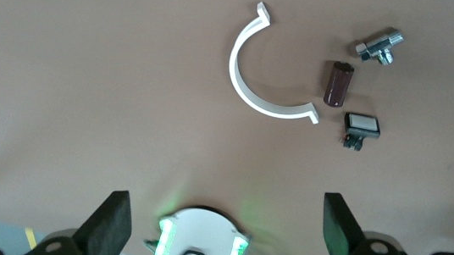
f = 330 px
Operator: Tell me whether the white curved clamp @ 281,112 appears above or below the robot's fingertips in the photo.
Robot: above
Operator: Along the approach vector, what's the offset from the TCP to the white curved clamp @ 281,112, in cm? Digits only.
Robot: 34.5
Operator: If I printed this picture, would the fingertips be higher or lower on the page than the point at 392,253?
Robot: higher
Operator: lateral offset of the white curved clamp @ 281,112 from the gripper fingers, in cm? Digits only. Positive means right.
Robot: 6.2
